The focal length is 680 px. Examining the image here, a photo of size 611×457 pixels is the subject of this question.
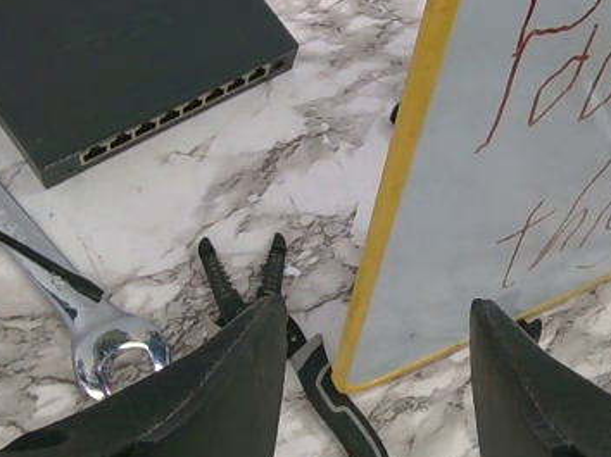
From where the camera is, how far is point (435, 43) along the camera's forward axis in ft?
0.55

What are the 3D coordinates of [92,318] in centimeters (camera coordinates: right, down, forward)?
(-10.1, 4.3, 34.3)

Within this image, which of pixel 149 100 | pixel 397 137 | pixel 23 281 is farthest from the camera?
pixel 149 100

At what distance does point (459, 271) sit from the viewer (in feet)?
0.93

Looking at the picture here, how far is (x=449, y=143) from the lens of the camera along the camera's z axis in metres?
0.20

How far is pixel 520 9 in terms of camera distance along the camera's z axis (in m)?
0.17

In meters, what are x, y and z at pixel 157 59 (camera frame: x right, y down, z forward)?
(-0.079, -0.092, 0.382)

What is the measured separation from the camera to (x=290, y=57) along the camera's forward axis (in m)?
0.41

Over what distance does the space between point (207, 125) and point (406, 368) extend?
6.98 inches

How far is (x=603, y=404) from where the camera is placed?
8.3 cm

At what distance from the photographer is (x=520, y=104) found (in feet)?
0.66

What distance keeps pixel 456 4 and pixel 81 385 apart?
0.838 ft

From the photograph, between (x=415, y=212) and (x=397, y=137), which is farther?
(x=415, y=212)

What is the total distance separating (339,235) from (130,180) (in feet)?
0.38

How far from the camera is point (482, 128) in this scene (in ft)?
0.67

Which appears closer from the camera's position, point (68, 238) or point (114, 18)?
point (68, 238)

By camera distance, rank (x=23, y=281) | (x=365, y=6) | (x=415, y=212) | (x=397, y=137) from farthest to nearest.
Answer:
(x=365, y=6), (x=23, y=281), (x=415, y=212), (x=397, y=137)

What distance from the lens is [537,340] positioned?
0.39 m

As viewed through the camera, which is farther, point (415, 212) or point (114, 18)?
point (114, 18)

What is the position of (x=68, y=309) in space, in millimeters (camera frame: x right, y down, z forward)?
(-112, 39, 342)

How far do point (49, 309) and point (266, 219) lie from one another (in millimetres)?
117

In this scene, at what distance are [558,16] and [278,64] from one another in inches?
9.86
